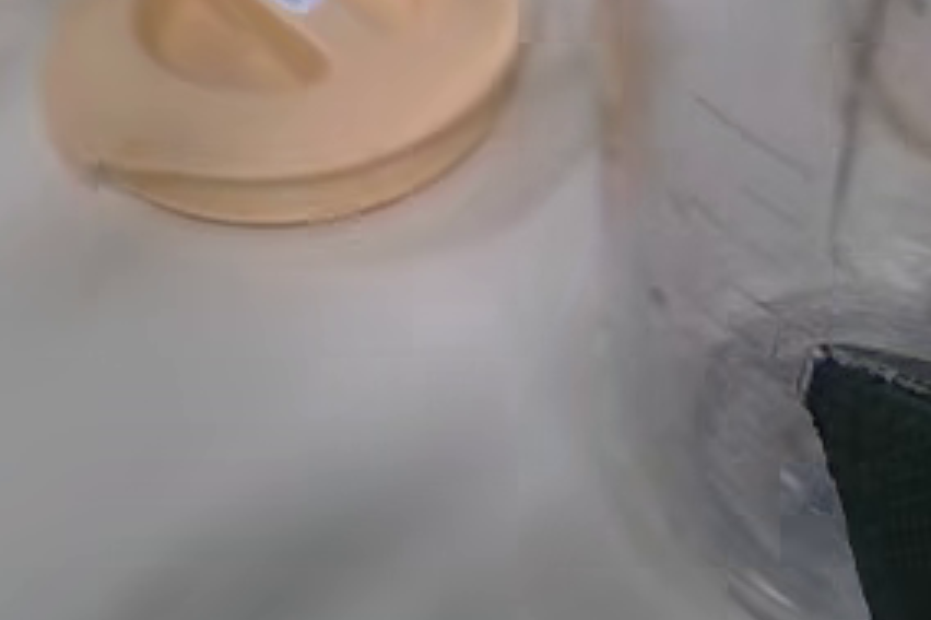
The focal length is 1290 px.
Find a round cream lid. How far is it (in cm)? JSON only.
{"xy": [290, 50], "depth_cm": 33.4}
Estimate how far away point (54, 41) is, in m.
0.35
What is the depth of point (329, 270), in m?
0.31
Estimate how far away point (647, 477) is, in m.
0.26
